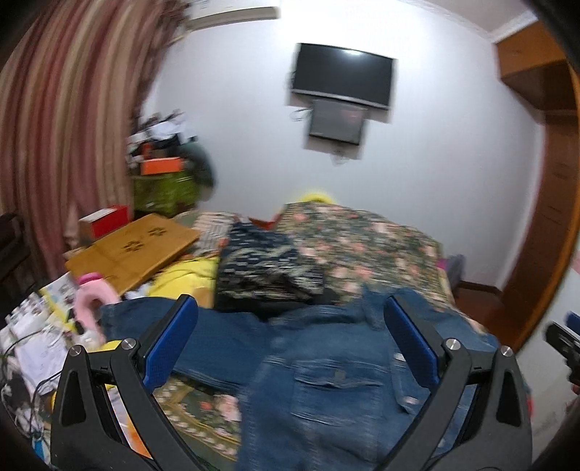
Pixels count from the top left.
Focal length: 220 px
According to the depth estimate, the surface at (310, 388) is 27.4 cm from the camera.
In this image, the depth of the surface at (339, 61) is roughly 122.3 cm.
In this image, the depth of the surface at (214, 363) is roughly 32.2 cm.
